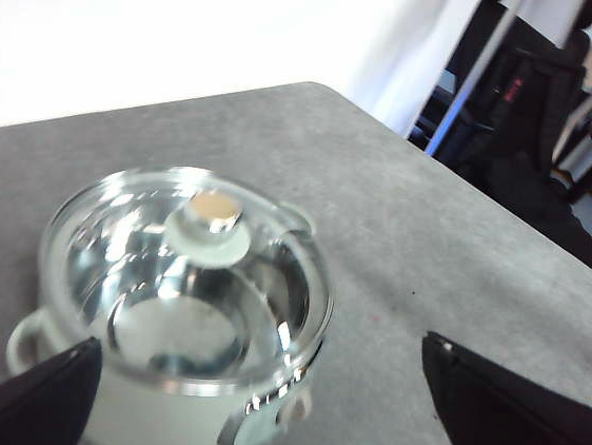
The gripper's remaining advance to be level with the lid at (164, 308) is 35.3 centimeters.
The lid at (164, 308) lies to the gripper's left.
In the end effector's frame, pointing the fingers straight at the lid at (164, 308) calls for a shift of 10.7 centimeters to the left and 16.7 centimeters down.
